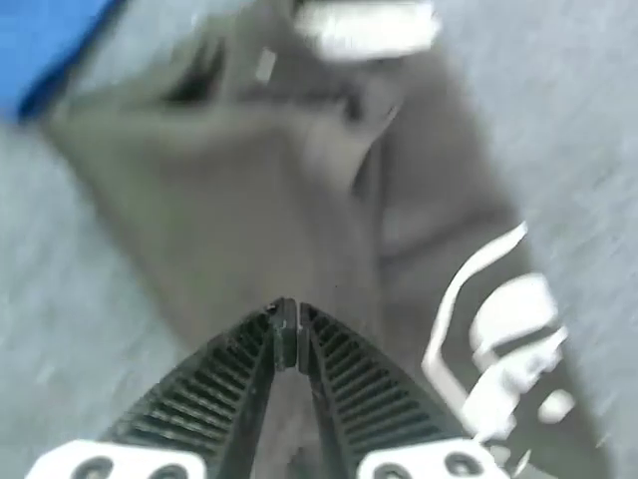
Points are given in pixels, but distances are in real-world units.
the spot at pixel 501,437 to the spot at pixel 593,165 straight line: 5 inches
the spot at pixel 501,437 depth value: 8 inches
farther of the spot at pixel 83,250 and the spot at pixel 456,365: the spot at pixel 456,365
